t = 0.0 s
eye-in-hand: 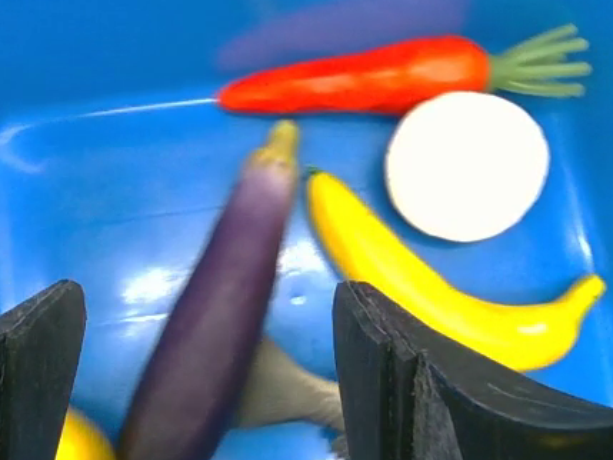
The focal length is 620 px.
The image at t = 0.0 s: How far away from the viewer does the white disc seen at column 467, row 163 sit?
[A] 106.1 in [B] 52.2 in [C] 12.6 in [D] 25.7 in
C
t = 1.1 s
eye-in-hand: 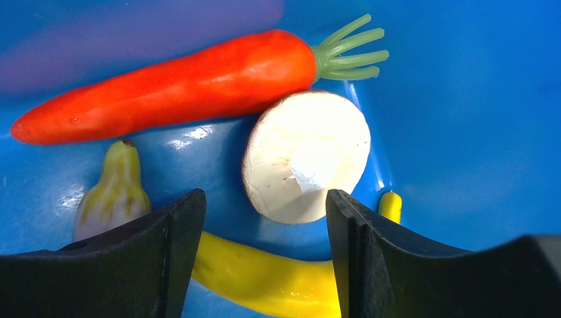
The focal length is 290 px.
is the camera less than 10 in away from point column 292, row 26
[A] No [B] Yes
B
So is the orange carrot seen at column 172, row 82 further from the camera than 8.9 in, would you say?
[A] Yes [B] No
B
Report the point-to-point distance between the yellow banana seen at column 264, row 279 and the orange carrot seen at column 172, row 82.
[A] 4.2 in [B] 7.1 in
A
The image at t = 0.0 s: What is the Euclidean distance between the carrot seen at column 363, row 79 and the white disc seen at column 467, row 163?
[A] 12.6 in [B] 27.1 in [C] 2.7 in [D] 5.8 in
C
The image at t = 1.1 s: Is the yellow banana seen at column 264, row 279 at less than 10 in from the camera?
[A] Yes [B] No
A
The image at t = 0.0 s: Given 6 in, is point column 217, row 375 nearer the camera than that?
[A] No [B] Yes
A
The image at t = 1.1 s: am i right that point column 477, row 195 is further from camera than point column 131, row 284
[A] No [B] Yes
B
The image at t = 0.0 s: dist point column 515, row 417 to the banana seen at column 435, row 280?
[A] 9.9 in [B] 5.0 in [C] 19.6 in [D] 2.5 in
A
